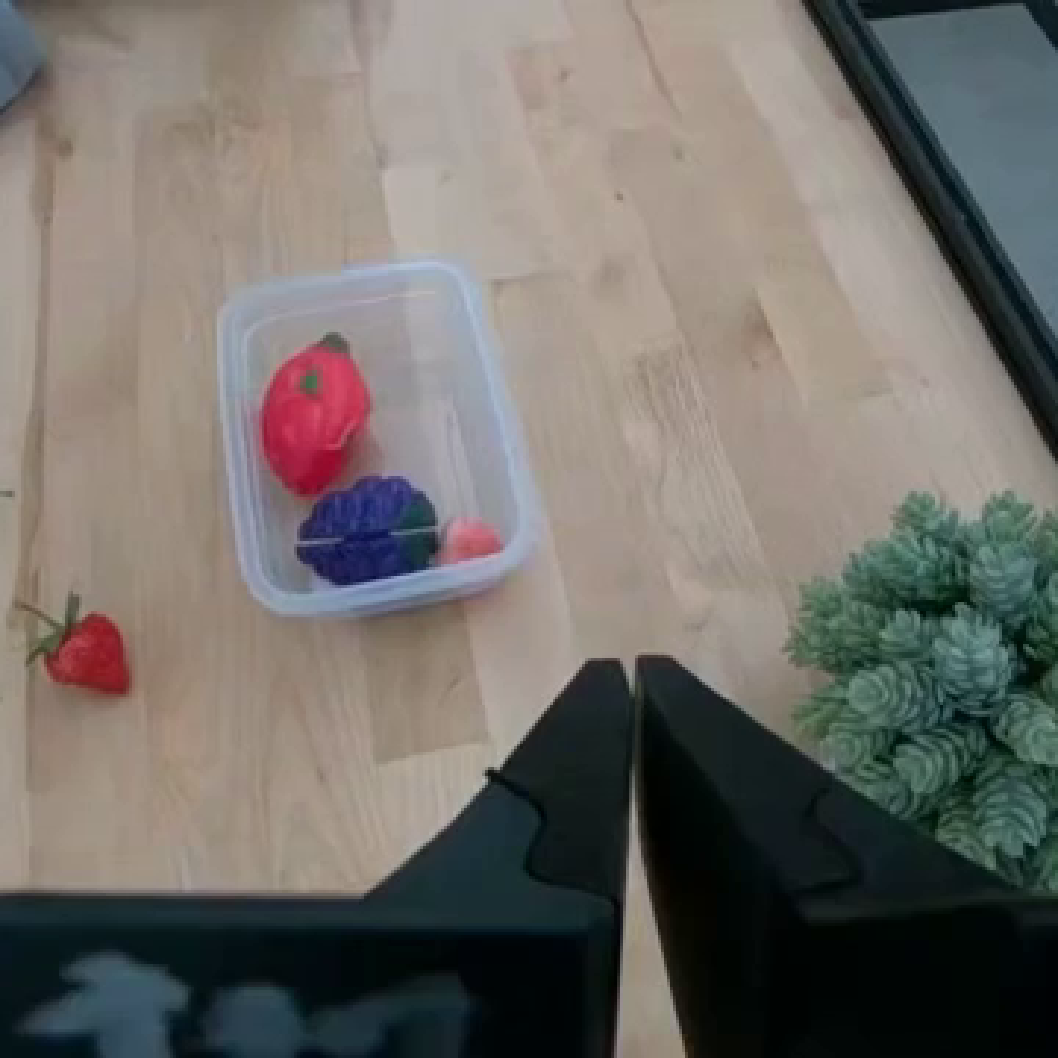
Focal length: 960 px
Which way should the red fruit located at (315, 407) be pushed to move it toward the middle of the photo, right or left?
right
To crop this photo so the small strawberry located at (80, 648) is cut out but the red fruit located at (315, 407) stays in, which side should be trimmed: right or left?
left
